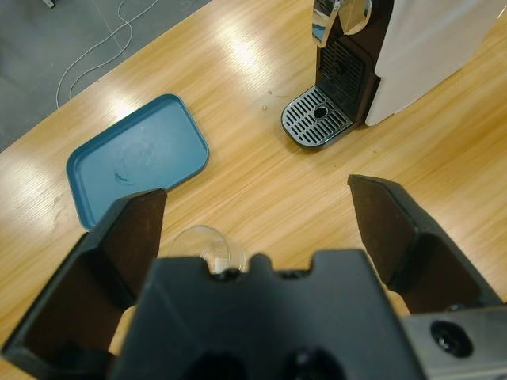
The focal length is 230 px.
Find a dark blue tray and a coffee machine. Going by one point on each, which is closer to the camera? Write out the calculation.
Dark blue tray: at (155, 148), depth: about 39.8 cm
Coffee machine: at (386, 51), depth: about 20.6 cm
Depths: 20.6 < 39.8
Answer: coffee machine
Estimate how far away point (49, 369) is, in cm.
5.2
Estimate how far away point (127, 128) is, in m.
0.419
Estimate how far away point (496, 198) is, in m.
0.282
